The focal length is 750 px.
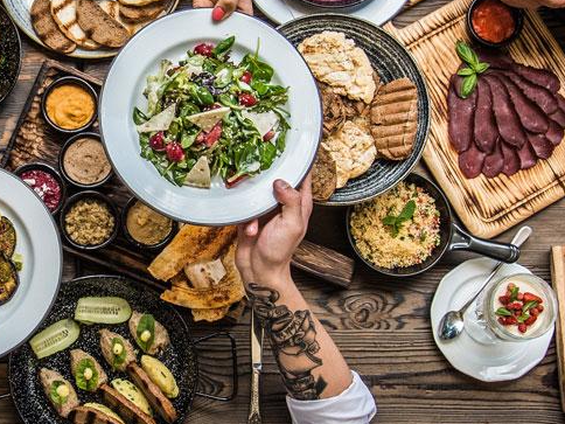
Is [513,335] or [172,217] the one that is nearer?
[172,217]

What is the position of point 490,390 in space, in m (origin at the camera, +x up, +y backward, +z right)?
(-0.55, -2.56, 0.63)

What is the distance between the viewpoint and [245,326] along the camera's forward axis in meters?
2.42

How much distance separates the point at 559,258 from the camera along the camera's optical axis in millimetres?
2601

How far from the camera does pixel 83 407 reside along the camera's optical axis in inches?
88.1

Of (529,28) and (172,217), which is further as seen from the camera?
(529,28)

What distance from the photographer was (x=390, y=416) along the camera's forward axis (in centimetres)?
250

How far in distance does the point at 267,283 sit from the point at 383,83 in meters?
0.76

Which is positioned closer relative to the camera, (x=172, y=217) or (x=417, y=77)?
(x=172, y=217)

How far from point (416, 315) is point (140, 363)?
0.88m

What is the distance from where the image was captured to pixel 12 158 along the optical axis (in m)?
2.25

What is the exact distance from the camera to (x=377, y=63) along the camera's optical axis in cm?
248

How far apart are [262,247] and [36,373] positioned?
0.80 m

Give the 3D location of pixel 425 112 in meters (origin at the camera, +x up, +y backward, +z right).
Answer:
(0.31, -2.42, 0.42)

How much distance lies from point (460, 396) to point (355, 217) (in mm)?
640

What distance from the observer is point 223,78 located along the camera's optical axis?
2100 millimetres

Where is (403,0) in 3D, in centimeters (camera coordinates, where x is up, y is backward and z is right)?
(70, -256, 38)

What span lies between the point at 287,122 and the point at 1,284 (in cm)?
95

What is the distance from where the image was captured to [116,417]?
88.8 inches

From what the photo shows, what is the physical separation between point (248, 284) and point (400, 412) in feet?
2.19

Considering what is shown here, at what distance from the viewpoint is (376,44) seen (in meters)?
2.46
